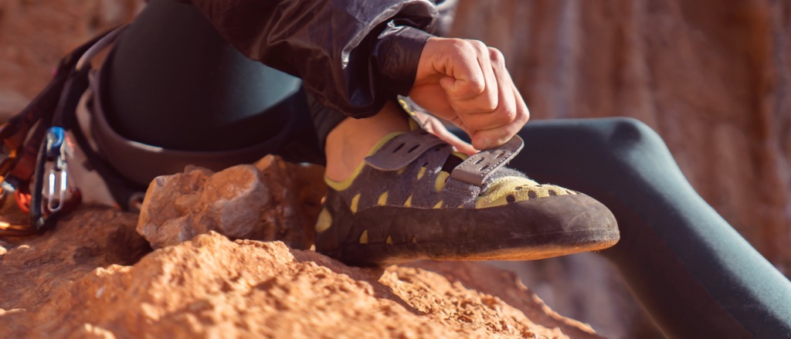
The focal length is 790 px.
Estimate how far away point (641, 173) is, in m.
0.79
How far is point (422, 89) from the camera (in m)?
0.68
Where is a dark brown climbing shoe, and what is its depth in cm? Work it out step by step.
Position in the image: (453, 208)
Endpoints: (325, 203), (615, 219)
Span in the image = sqrt((615 - 325)^2 + (219 - 203)^2) = 290 px
True span: about 23.6 cm
Distance = focal length * true span / span in the image = 790 * 23.6 / 290 = 64.3 cm
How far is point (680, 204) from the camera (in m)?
0.76
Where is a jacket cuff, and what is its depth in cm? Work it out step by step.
Position in the image: (398, 57)
Endpoints: (392, 93), (405, 26)
Span in the image = sqrt((405 - 392)^2 + (93 - 26)^2) = 68 px
True span: about 5.7 cm
Distance = focal length * true span / span in the image = 790 * 5.7 / 68 = 66.2 cm
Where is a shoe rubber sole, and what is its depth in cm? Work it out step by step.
Position in the image: (473, 232)
Endpoints: (319, 238), (616, 225)
Span in the image = sqrt((616 - 319)^2 + (238 - 225)^2) = 297 px
True span: about 23.0 cm
Distance = focal length * true span / span in the image = 790 * 23.0 / 297 = 61.2 cm
